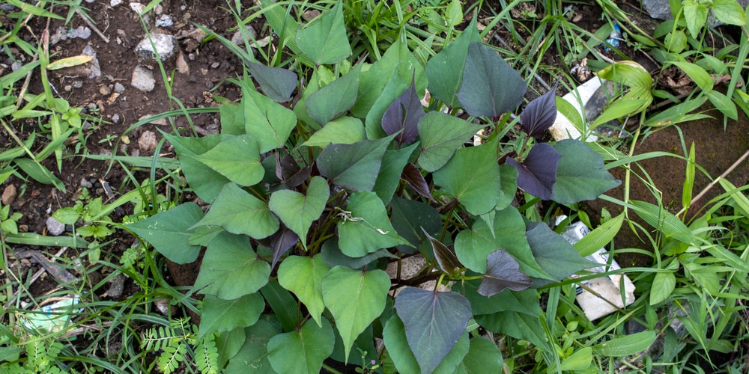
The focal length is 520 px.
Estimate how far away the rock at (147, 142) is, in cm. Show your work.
Endpoints: (147, 130), (147, 152)
True size: about 8.8 cm
Size in the image = 152 - 130 = 22 px
Depth = focal length * true size / size in the image = 520 * 8.8 / 22 = 208.0 cm
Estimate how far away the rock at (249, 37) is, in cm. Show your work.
Endpoints: (231, 41), (254, 30)
True size: about 11.5 cm
Size in the image = sqrt((254 - 231)^2 + (41 - 30)^2) = 25 px
Depth = focal length * true size / size in the image = 520 * 11.5 / 25 = 239.2 cm
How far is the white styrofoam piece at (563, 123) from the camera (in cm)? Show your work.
Endpoints: (592, 77), (592, 141)
True size: about 27.5 cm
Size in the image = 141 - 77 = 64 px
Depth = focal length * true size / size in the image = 520 * 27.5 / 64 = 223.4 cm
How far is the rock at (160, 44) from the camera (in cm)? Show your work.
Endpoints: (134, 48), (177, 48)
True size: about 18.0 cm
Size in the image = 177 - 134 = 43 px
Depth = focal length * true size / size in the image = 520 * 18.0 / 43 = 217.7 cm
